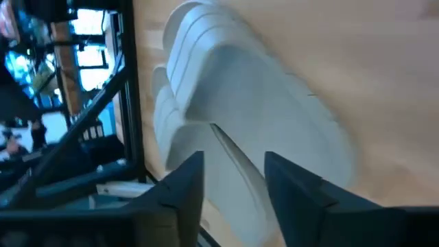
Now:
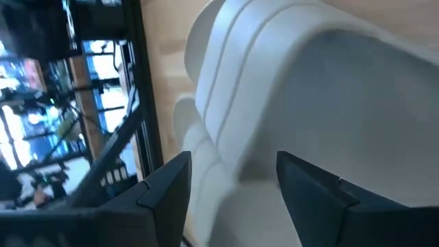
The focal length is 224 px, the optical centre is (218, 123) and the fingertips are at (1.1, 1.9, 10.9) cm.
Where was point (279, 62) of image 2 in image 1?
[203, 57]
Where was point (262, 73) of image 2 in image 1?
[196, 62]
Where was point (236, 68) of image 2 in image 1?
[188, 56]
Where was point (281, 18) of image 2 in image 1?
[211, 32]
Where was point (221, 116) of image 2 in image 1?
[178, 83]
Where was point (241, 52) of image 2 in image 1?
[190, 46]
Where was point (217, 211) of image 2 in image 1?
[172, 138]
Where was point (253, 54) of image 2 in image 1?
[196, 50]
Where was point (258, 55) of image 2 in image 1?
[198, 52]
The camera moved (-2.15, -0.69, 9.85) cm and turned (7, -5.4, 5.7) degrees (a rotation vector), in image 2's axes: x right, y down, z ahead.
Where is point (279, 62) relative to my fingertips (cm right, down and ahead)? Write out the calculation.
In image 1: (203, 57)
Lens distortion: small
Corrected for the turn = (203, 57) rotated by (-7, 5.4, -5.7) degrees = (219, 87)
Shift in x = 219 - 279 = -60 px
Pixels from centre = 219 - 218 = 1 px
Depth = (focal length * move right - pixels from centre * move ahead) / shift = (224 * (-2.15) - 1 * 9.85) / (-60) = (-481.6 - 9.85) / (-60) = -491.45 / (-60) = 8.2 cm
Right of the camera = (x - centre x) * depth / focal length = (279 - 218) * 8.2 / 224 = 2.2 cm
Down from the camera = (y - centre y) * depth / focal length = (62 - 123) * 8.2 / 224 = -2.2 cm
From the fingertips = (right, down, depth) - fingertips = (2.2, -2.2, 8.2) - (1.1, 1.9, 10.9) = (1.1, -4.1, -2.7) cm
Between the fingers? no
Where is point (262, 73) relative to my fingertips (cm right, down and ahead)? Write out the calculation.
In image 1: (196, 62)
Lens distortion: small
Corrected for the turn = (196, 62) rotated by (-7, 5.4, -5.7) degrees = (213, 92)
Shift in x = 213 - 262 = -49 px
Pixels from centre = 213 - 218 = -5 px
Depth = (focal length * move right - pixels from centre * move ahead) / shift = (224 * (-2.15) - (-5) * 9.85) / (-49) = (-481.6 - (-49.25)) / (-49) = -432.35 / (-49) = 8.8 cm
Right of the camera = (x - centre x) * depth / focal length = (262 - 218) * 8.8 / 224 = 1.7 cm
Down from the camera = (y - centre y) * depth / focal length = (73 - 123) * 8.8 / 224 = -2.0 cm
From the fingertips = (right, down, depth) - fingertips = (1.7, -2.0, 8.8) - (1.1, 1.9, 10.9) = (0.6, -3.9, -2.1) cm
Between the fingers? no
